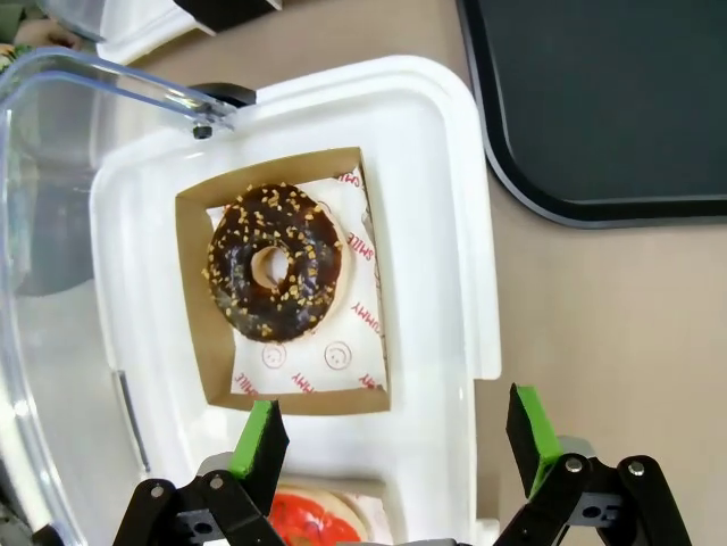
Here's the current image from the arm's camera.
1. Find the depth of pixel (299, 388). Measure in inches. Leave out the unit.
10.1
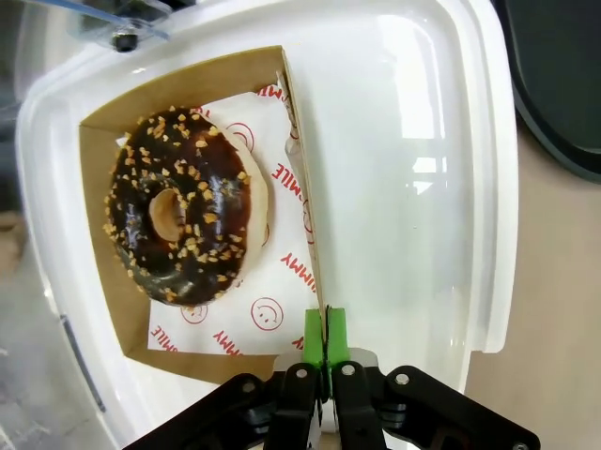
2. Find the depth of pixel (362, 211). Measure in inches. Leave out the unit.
6.0
